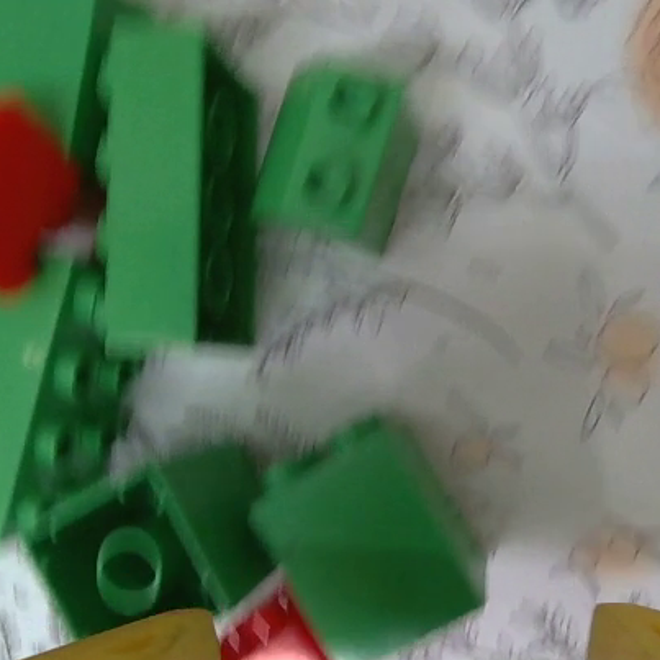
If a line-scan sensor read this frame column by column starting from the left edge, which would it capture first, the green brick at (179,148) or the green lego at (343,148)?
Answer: The green brick.
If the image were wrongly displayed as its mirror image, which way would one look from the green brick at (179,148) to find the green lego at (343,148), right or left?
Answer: Left.
